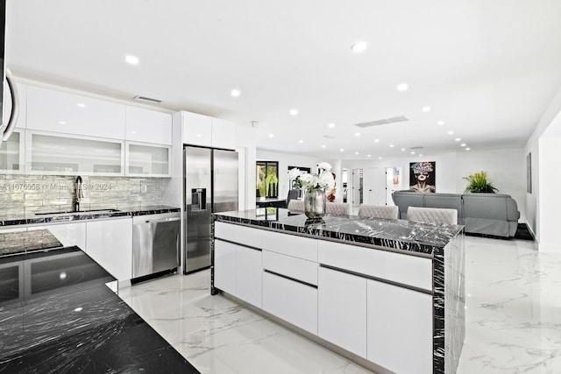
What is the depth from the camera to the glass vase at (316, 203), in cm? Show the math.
Opposite edges: (315, 189), (315, 221)
True size across the line of sight ≈ 29.6 cm
Apparent size = 221 - 189 = 32 px
Focal length ≈ 280 px
Depth = focal length * true size / apparent size = 280 * 29.6 / 32 = 259.0 cm
